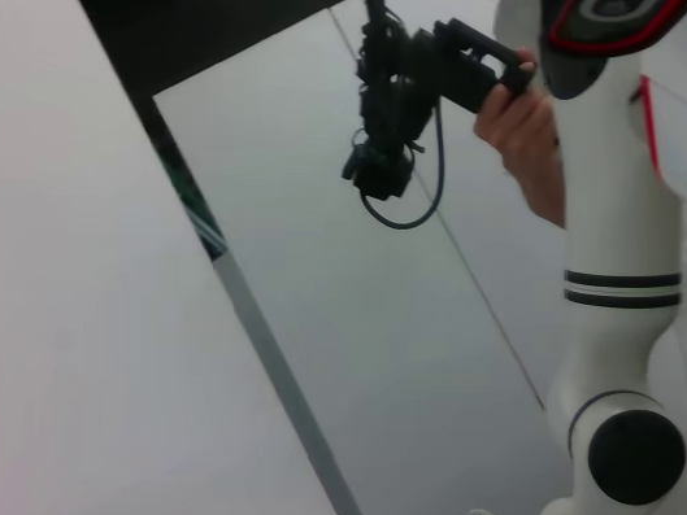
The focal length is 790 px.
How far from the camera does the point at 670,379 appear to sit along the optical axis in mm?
1180

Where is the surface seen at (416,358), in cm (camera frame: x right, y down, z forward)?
(10.4, 14.5, 113.5)

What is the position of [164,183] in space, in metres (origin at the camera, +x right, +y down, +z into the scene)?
(-0.190, -0.079, 0.835)

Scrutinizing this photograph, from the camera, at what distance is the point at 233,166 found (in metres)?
1.181

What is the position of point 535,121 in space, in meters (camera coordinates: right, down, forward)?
(0.170, -0.121, 0.715)

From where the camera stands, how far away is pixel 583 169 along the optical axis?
566 mm

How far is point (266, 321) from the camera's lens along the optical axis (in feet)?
3.718

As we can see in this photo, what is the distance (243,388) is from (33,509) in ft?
0.774

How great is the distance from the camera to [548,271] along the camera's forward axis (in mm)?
1173

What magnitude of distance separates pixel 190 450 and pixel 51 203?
29.6 centimetres

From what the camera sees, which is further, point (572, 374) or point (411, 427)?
point (411, 427)

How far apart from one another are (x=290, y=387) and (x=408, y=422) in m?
0.173

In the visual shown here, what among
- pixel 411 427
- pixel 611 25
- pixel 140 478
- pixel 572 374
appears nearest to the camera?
pixel 611 25

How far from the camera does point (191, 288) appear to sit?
0.822 m

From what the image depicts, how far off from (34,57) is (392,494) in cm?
71.7

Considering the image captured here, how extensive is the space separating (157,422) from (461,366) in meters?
0.493

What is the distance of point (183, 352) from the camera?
2.661 ft

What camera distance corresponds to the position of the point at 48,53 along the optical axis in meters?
0.843

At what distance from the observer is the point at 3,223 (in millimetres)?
811

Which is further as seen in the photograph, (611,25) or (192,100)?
(192,100)

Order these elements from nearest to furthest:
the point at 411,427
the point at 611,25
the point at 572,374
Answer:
1. the point at 611,25
2. the point at 572,374
3. the point at 411,427

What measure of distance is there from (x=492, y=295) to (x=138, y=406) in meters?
0.570

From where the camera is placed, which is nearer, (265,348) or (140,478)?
(140,478)
